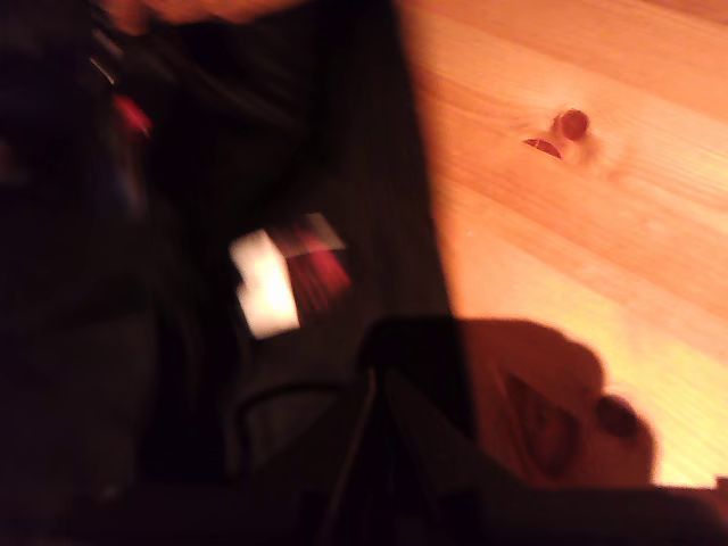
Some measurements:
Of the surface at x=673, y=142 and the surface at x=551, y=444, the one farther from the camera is the surface at x=673, y=142.
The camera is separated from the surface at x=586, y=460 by 193 mm.
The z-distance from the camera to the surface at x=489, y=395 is 210 mm.
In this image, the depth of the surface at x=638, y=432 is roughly 192 mm.
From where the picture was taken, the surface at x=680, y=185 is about 225 mm away.
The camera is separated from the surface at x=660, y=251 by 217 mm.
